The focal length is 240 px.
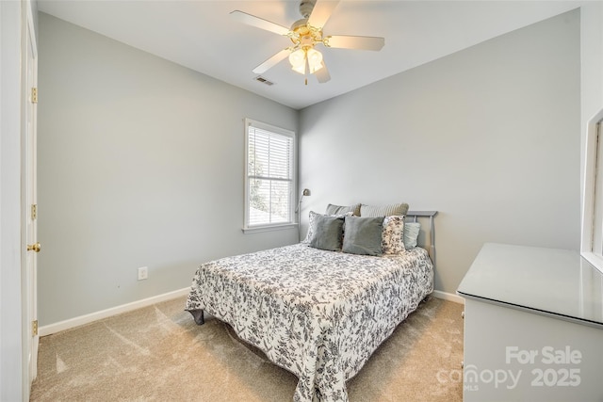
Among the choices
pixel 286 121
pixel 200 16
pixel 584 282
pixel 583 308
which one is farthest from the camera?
pixel 286 121

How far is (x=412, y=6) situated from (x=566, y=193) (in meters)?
2.03

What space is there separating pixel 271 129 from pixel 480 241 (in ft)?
10.0

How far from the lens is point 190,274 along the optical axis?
2920 millimetres

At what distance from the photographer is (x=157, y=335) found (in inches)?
79.4

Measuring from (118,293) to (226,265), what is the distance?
1283mm

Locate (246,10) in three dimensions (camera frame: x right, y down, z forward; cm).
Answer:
(-45, -157, 199)

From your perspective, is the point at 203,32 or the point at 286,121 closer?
the point at 203,32

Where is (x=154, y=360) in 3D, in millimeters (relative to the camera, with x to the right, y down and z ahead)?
(-1031, 1121, 1707)

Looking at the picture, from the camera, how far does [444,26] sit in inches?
86.0

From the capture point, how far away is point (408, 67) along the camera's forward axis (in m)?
2.87

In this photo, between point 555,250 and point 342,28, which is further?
point 342,28

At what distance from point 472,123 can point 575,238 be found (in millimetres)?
1326

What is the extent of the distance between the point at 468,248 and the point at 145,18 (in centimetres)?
377

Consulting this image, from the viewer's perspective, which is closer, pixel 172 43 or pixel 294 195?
pixel 172 43

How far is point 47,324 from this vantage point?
204 cm

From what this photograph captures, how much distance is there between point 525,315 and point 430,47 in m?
2.62

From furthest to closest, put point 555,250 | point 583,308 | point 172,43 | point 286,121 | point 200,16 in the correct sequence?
point 286,121
point 172,43
point 200,16
point 555,250
point 583,308

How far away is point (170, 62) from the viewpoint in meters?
2.74

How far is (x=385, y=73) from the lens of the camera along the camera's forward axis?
9.91ft

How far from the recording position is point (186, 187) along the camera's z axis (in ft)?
9.44

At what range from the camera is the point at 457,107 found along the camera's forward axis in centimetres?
262

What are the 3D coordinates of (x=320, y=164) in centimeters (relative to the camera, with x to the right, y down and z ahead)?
(31, -59, 390)
